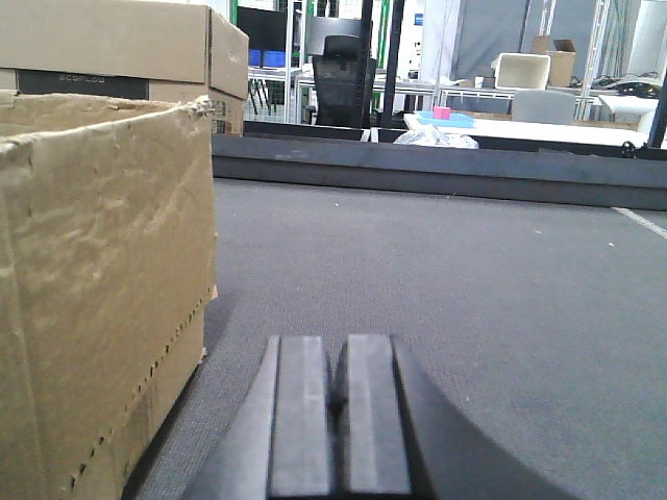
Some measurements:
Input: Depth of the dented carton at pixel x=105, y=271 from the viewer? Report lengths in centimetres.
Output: 17.7 cm.
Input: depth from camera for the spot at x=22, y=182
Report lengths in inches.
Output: 7.0 in.
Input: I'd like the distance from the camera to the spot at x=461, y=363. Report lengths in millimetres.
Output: 440 mm.
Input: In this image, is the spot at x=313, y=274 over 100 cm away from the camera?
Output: No.
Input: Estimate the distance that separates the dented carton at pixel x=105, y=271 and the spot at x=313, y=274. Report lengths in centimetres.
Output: 41.2 cm.
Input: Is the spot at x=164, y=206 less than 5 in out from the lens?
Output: No.
